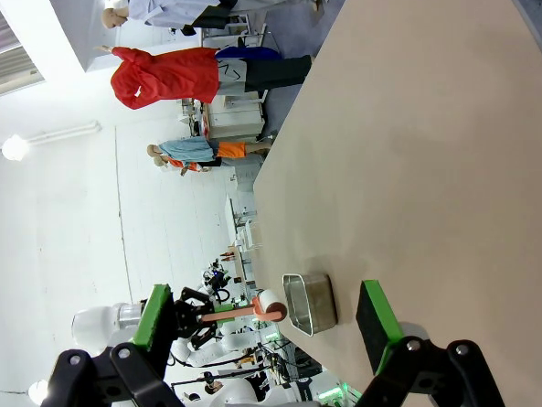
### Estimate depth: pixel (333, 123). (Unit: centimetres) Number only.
51.6

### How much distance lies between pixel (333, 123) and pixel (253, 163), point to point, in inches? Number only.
177.0

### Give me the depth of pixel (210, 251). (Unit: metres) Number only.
4.591

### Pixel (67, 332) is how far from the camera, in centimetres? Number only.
373.0

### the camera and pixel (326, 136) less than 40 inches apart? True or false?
True

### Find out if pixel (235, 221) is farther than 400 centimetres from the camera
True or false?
True

